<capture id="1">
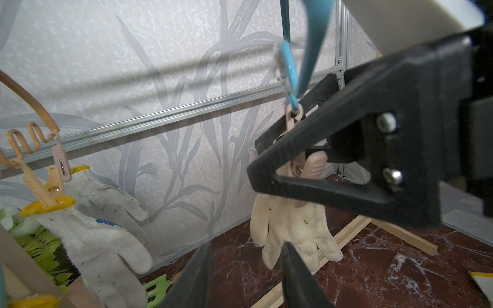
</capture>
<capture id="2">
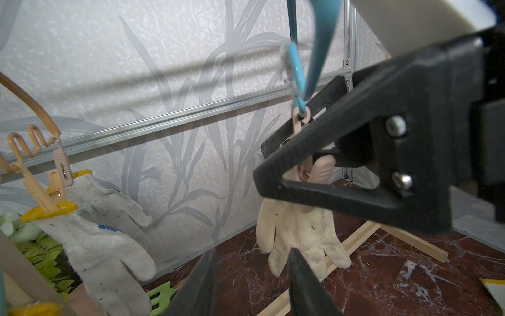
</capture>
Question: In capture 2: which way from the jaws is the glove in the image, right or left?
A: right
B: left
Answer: B

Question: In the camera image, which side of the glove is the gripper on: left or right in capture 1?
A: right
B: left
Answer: A

